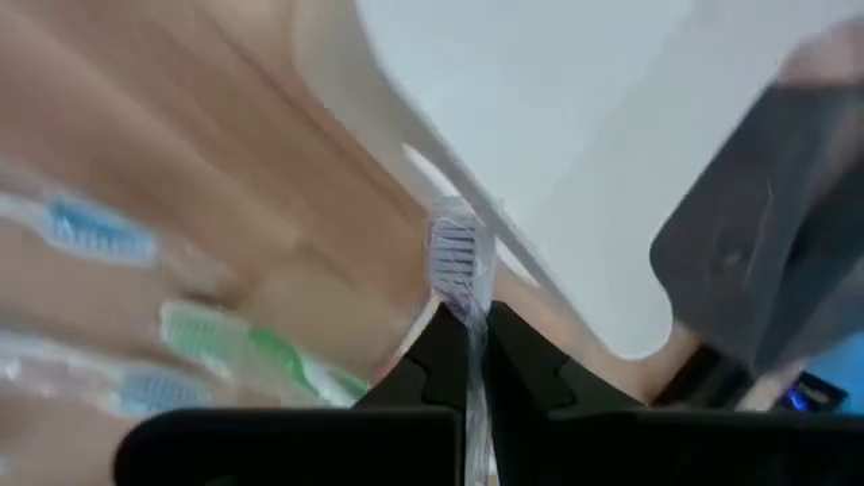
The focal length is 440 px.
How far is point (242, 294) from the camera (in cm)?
16.8
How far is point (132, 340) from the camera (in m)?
0.156
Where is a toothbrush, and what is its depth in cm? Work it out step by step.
Position in the image: (83, 228)
Edge pixels: (70, 253), (85, 201)
Size in pixels = √((85 - 70)² + (253 - 201)²) = 54 px
Physical size ≈ 1.8 cm
Distance from the camera = focal length · physical size / size in pixels = 440 · 1.8 / 54 = 14.7 cm
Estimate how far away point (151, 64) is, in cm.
13.2
